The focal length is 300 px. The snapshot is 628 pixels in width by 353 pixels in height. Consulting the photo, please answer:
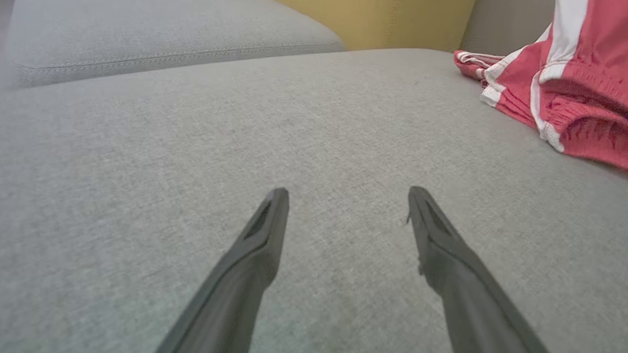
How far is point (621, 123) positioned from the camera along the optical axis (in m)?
0.215

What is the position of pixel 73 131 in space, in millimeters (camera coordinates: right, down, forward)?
(-134, -26, 181)

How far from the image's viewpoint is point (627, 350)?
113 millimetres

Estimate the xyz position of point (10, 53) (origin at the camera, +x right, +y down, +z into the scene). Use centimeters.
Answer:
(-37.9, -15.4, 39.7)

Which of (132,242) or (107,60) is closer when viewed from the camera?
(132,242)

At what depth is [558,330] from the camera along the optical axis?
11.8 cm

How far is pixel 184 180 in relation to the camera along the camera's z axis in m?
0.156

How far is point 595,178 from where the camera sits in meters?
0.223

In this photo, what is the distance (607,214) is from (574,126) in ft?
0.302

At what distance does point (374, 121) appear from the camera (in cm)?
23.1

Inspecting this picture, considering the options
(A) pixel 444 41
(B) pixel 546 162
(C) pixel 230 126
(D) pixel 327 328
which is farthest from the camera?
(A) pixel 444 41

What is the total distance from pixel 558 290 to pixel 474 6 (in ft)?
2.646

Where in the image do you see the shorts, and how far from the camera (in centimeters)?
(601, 77), 21.5 centimeters

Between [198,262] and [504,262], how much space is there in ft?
0.464

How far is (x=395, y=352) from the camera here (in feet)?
0.349

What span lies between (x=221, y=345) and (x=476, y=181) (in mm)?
181

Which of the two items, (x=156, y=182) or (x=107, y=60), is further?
(x=107, y=60)

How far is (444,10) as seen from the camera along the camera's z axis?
0.658m
